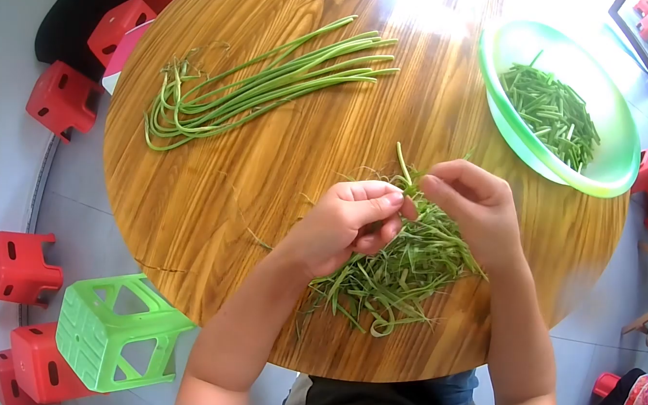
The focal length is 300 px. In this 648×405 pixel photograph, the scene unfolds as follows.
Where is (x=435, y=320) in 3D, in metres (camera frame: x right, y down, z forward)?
(0.131, 0.135, 0.310)

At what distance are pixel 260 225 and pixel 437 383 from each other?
36.3 cm

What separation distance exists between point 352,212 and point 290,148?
179mm

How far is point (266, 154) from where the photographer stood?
390 millimetres

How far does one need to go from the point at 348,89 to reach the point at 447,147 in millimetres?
160

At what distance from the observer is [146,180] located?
40.0 centimetres

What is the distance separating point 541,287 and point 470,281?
0.109m

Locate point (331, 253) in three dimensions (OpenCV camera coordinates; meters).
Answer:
(0.006, 0.042, 0.242)

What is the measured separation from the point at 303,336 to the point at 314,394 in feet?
0.616

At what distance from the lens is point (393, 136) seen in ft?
1.237

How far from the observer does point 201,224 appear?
373mm

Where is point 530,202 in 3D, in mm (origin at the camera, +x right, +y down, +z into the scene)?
(280, -10, 334)

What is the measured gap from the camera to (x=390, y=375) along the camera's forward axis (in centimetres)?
29.8

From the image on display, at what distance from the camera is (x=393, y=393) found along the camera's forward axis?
38.3cm

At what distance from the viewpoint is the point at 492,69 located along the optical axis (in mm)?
292

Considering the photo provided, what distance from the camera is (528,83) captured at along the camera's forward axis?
1.187ft

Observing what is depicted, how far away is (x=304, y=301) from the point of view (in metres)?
0.330
